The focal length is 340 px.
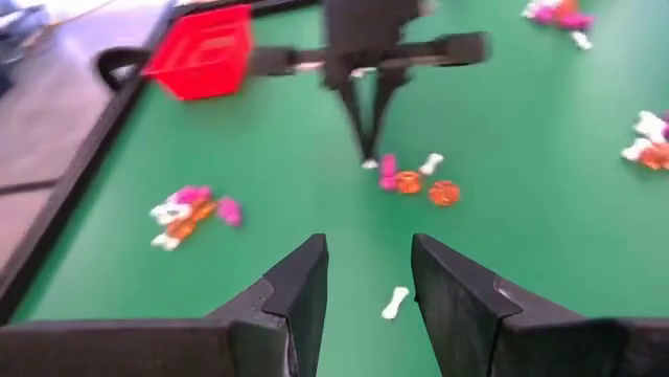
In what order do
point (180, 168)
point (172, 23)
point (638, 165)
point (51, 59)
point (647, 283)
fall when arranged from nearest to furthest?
point (647, 283)
point (638, 165)
point (180, 168)
point (172, 23)
point (51, 59)

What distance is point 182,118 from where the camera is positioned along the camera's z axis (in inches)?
17.93

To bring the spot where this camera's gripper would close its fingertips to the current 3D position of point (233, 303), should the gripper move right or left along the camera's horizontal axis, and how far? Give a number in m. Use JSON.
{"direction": "left", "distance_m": 0.030}

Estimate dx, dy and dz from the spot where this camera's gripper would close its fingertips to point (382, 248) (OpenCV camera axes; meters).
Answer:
(0.027, 0.028, 0.172)

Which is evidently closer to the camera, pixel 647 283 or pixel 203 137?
pixel 647 283

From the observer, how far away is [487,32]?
0.443 m

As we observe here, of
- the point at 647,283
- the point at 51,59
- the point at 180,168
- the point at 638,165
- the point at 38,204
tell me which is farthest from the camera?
the point at 51,59

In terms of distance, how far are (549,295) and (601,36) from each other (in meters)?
0.340

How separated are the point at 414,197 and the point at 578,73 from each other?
23.8 centimetres

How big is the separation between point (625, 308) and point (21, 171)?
2.354 metres

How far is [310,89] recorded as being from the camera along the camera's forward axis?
441 mm

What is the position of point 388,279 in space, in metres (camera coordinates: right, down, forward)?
(0.039, 0.068, 0.264)

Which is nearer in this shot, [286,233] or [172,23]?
[286,233]

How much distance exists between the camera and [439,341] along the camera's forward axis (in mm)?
84

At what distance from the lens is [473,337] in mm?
67

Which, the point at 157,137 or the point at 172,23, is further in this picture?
the point at 172,23

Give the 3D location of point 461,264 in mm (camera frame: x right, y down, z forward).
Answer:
(30, 18, 81)

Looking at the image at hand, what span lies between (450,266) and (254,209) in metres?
0.275

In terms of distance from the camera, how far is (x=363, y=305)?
0.255m

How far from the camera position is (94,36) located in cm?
265.3

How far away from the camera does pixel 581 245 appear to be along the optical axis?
0.820 feet

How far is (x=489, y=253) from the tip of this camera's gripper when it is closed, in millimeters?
187

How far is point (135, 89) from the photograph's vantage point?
0.509 meters

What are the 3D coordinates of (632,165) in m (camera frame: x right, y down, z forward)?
(0.248, -0.021, 0.282)

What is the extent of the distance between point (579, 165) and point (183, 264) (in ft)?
1.194

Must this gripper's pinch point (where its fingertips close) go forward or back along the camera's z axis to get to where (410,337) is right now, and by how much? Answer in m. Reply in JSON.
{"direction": "forward", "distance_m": 0.125}

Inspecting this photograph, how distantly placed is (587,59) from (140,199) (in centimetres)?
52.2
